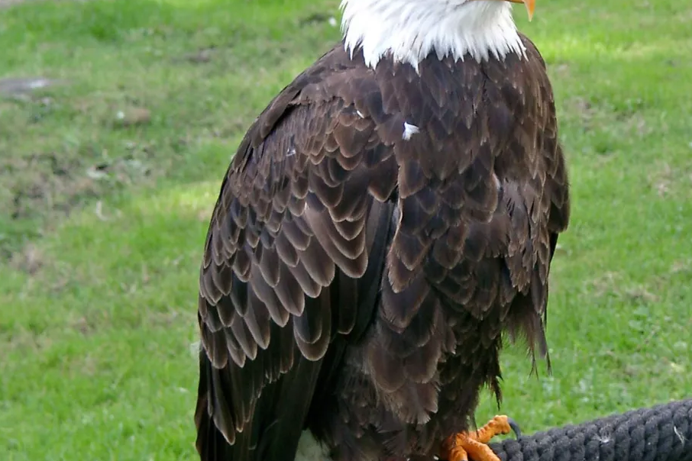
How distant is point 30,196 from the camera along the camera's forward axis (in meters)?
5.56

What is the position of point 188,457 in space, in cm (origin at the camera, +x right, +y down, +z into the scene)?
(-45, 66, 385)

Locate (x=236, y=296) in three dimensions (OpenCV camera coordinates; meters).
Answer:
(-0.20, 0.12, 2.46)

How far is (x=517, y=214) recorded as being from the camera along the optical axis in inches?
89.6

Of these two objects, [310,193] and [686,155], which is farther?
[686,155]

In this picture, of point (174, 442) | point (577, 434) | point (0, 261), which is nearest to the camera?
point (577, 434)

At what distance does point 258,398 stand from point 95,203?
3142 mm

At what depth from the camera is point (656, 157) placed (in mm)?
5437

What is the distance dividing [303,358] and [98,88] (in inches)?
180

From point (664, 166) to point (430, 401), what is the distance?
10.8ft

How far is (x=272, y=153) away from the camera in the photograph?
2.37 meters

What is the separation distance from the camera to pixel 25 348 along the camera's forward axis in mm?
4447

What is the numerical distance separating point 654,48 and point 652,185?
67.9 inches

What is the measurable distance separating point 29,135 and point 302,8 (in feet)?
6.98

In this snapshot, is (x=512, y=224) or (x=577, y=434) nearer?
(x=577, y=434)

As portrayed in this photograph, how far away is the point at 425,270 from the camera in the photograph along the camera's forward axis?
7.29 feet

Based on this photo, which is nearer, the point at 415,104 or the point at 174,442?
the point at 415,104

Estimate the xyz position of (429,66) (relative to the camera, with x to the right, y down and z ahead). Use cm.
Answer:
(14, -28, 226)

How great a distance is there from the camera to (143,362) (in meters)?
4.30

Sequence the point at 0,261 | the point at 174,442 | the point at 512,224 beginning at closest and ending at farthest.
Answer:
the point at 512,224
the point at 174,442
the point at 0,261

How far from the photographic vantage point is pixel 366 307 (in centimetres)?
228

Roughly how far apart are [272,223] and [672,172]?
3.30 m

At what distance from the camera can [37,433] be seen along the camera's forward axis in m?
3.98
